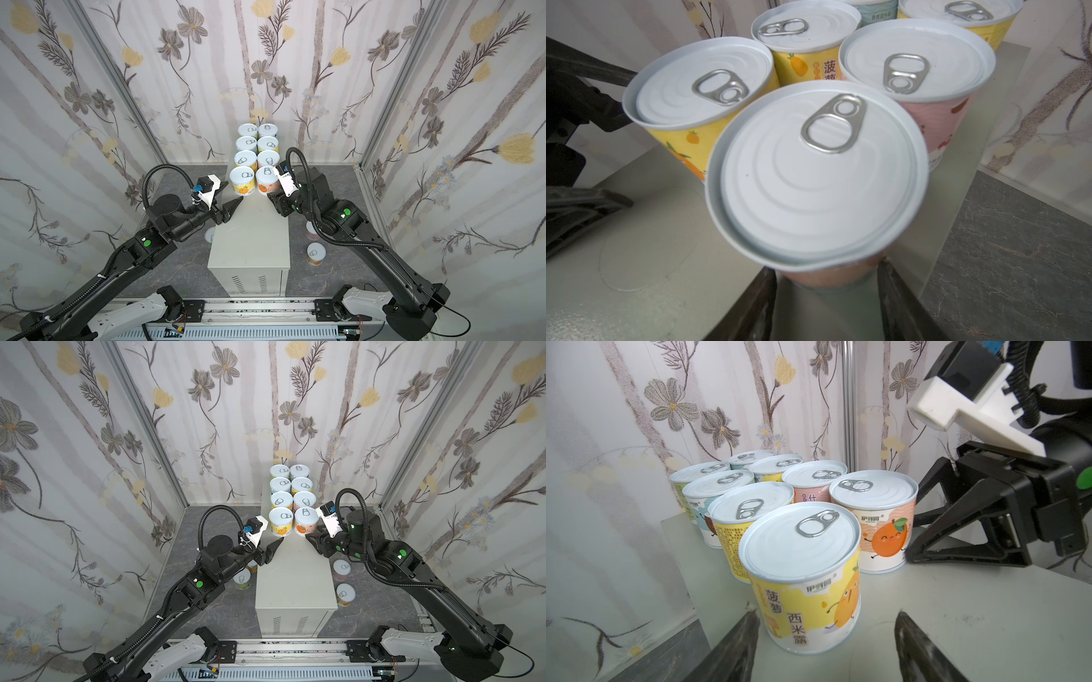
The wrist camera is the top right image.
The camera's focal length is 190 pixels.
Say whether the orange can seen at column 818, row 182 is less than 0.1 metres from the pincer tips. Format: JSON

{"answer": true}

